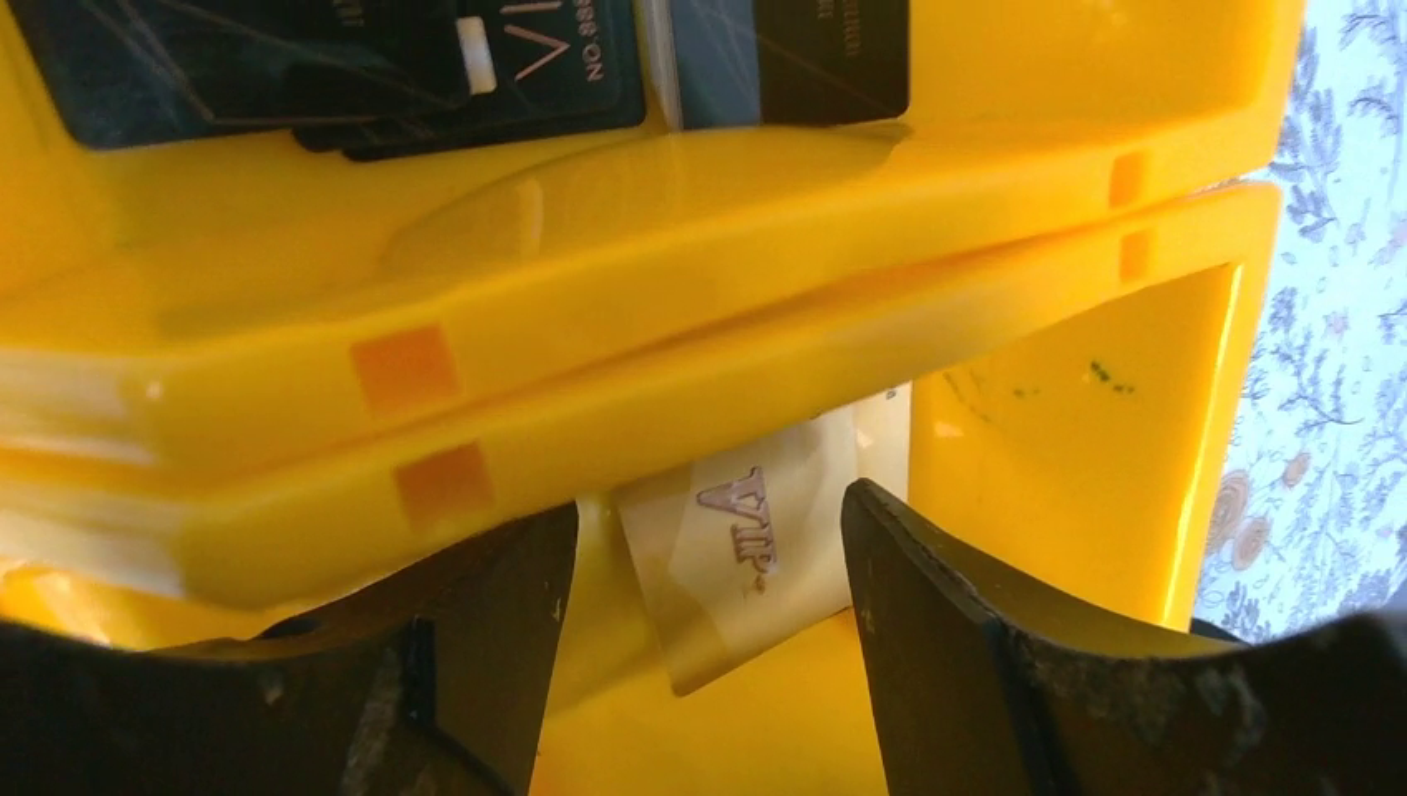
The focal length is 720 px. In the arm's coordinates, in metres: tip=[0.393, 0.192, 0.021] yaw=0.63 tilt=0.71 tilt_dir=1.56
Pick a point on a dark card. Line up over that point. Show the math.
Dark card: at (168, 70)
Going straight down, the gripper lands at: (706, 494)
Error right in the picture ≈ -0.078 m
Error up in the picture ≈ 0.078 m
Picture right, in the arm's axes = (cos(yaw), sin(yaw)) = (cos(0.63), sin(0.63)) = (0.808, 0.589)
Picture up, in the arm's axes = (-sin(yaw), cos(yaw)) = (-0.589, 0.808)
Move = error right × picture right + error up × picture up = -0.078 × (0.808, 0.589) + 0.078 × (-0.589, 0.808) = (-0.109, 0.017) m
Target = tip + move = (0.393, 0.192) + (-0.109, 0.017) = (0.284, 0.209) m
Distance to move = √((-0.109)² + 0.017²) = 0.110 m
Lined up before the move (within 0.02 m)? 0.110 ≥ 0.02, so no
